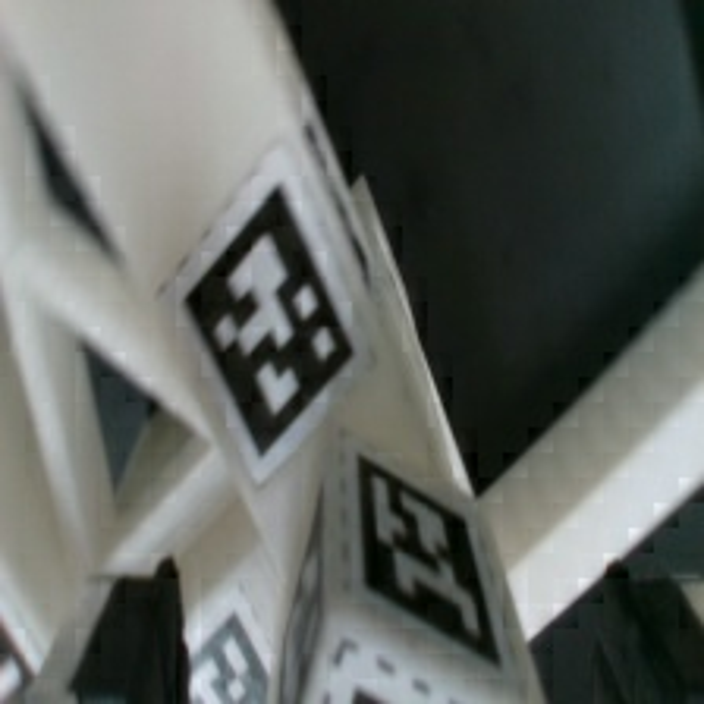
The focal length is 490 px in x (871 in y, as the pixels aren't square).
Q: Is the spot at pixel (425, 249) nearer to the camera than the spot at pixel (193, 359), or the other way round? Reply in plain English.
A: The spot at pixel (193, 359) sits closer.
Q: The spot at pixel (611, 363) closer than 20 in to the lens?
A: yep
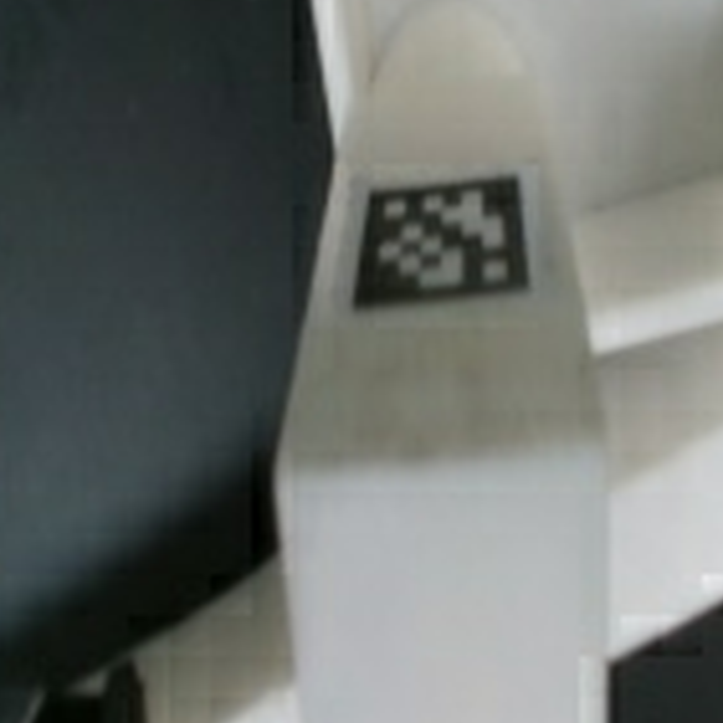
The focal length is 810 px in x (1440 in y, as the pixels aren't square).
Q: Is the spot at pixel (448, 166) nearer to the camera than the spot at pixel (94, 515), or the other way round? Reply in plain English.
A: The spot at pixel (448, 166) sits closer.
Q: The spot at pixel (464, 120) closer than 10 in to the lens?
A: yep
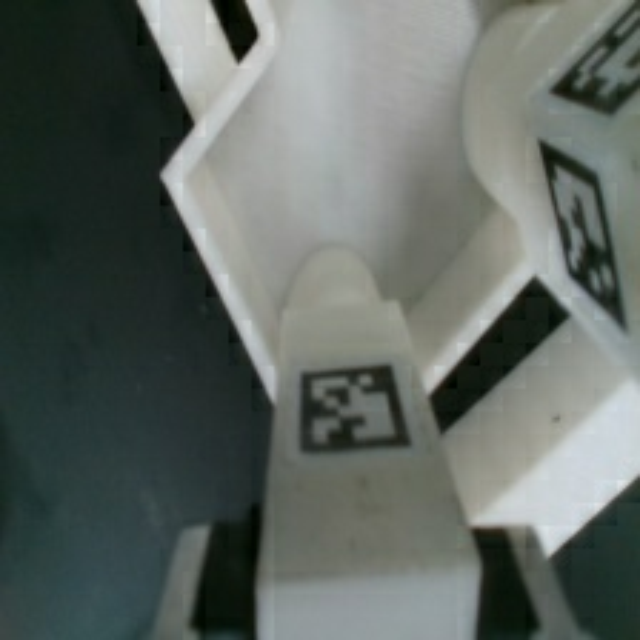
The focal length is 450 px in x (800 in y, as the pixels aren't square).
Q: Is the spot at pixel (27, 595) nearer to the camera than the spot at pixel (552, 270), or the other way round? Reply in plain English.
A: The spot at pixel (552, 270) sits closer.
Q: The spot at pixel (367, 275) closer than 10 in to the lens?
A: yep
